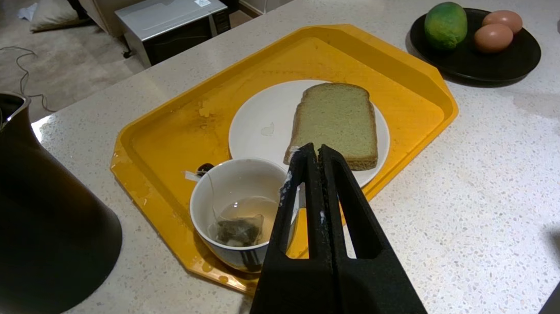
**Question:** Distance of the spot at (183, 106) from the lens? (Unit: centimeters) No need to be exact.
**Answer:** 49 cm

**Question:** Check whether the distance from the camera to the spot at (16, 35) is below 400 cm. Return a boolean.
**Answer:** true

**Question:** farther from camera: the spot at (244, 37) than the spot at (220, 310)? Return a boolean.
**Answer:** true

**Question:** In this picture, how far from the camera is the spot at (223, 265)? (Unit: centimeters) No need to be exact.
**Answer:** 32 cm

**Question:** Compare the spot at (149, 100) with the spot at (552, 189): which one is closer to the camera?
**Answer:** the spot at (552, 189)

